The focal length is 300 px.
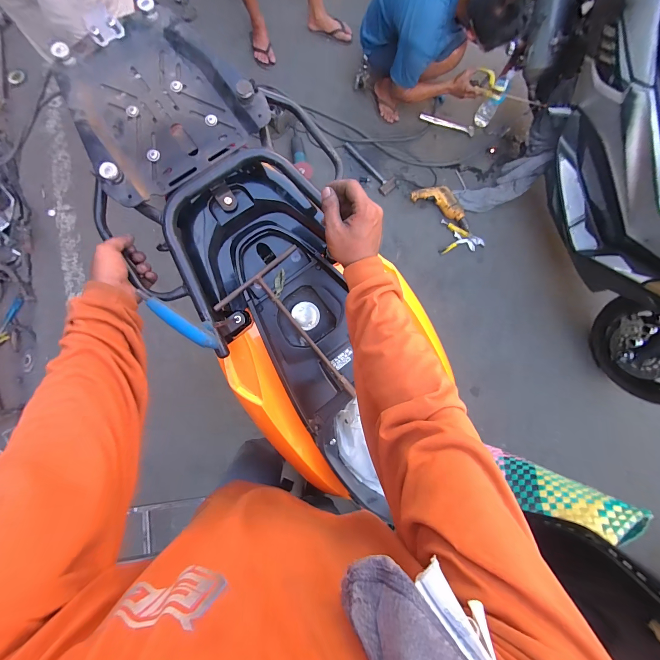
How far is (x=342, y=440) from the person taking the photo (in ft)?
2.38

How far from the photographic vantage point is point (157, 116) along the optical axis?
0.44 metres

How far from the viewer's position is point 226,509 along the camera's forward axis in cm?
36.9

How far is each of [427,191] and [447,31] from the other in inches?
20.65

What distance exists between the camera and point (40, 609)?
7.17 inches

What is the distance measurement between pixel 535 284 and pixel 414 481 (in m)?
1.40

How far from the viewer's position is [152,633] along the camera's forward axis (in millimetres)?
178

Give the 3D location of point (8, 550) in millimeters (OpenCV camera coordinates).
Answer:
(-211, 145, 195)

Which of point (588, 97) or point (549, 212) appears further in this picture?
point (549, 212)

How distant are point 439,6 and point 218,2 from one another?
112.5cm

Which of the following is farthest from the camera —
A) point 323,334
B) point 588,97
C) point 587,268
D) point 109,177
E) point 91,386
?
point 587,268

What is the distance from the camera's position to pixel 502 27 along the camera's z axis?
911 mm

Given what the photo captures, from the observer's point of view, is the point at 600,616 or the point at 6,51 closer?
the point at 600,616

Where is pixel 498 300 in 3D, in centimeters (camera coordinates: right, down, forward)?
(80.3, -13.9, 142.2)

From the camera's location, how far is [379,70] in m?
1.29

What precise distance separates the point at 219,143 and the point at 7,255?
147.9cm

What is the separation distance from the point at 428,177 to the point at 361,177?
1.049 feet

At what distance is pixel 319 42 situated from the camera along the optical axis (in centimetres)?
144.4

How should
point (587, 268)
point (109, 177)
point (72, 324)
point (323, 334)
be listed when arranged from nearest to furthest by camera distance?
point (72, 324) < point (109, 177) < point (323, 334) < point (587, 268)

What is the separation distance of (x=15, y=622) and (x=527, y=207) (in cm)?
166.4

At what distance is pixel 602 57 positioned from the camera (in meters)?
0.93

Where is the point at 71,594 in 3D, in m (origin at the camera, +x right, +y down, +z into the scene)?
(-0.176, 0.180, 0.203)

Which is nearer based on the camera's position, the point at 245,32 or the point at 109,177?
the point at 109,177
